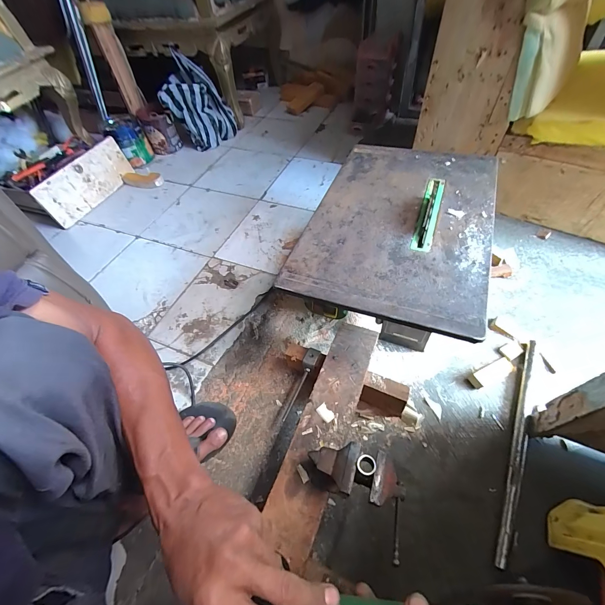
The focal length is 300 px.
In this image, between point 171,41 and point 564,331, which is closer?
point 564,331

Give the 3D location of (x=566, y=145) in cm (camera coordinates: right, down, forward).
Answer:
(63.6, -37.9, 71.5)

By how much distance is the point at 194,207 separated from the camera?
101.5 cm

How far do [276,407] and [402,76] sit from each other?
1435mm

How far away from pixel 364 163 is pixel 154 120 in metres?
0.88

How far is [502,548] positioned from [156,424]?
537mm

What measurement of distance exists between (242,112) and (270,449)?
56.18 inches

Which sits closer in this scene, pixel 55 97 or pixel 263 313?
pixel 263 313

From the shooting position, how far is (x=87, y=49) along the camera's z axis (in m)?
1.03

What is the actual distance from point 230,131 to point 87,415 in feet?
4.12

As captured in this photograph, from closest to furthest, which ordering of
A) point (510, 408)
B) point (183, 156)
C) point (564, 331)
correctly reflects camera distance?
point (510, 408) < point (564, 331) < point (183, 156)

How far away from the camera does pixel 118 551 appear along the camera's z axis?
1.600 feet

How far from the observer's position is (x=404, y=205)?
0.60 metres

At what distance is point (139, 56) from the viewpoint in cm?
110.5

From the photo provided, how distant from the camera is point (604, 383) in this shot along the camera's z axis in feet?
1.33

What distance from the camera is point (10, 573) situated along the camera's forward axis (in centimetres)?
21.0

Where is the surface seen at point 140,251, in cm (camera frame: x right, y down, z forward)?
(-50.3, -15.9, 92.1)

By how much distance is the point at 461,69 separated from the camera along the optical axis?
28.64 inches

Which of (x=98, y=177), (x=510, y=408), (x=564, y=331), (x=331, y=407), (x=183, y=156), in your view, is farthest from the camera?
(x=183, y=156)

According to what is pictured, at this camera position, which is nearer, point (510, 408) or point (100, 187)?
point (510, 408)

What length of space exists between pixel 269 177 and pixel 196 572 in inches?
42.99

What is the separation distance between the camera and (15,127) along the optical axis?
1.24 metres

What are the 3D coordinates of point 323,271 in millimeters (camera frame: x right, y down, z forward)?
(37, -55, 517)
